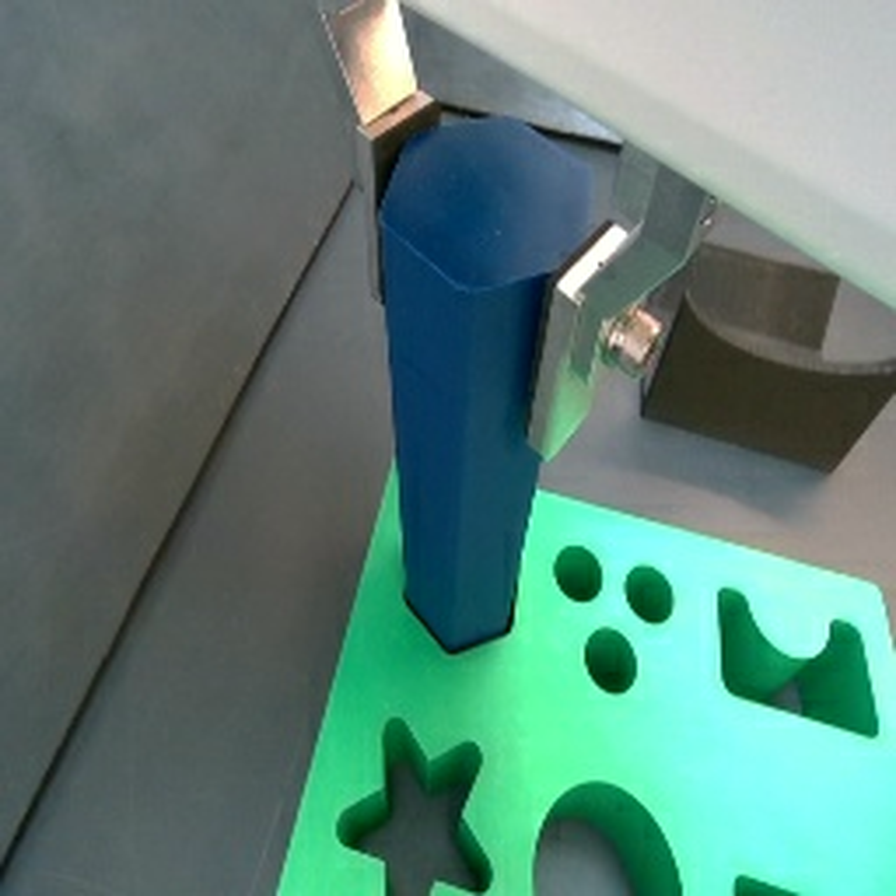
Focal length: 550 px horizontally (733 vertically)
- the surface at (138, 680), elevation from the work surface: 0.0 cm
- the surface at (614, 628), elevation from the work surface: 4.9 cm
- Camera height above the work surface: 26.6 cm
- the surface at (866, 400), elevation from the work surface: 4.7 cm
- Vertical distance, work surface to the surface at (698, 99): 23.4 cm
